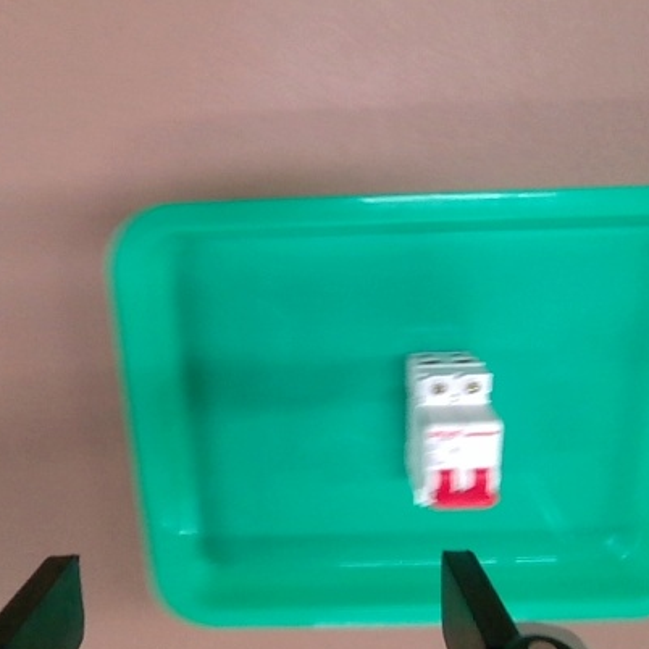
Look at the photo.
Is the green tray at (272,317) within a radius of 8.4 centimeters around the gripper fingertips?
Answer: no
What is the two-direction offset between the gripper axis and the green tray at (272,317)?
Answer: left: 0.5 centimeters; up: 4.8 centimeters
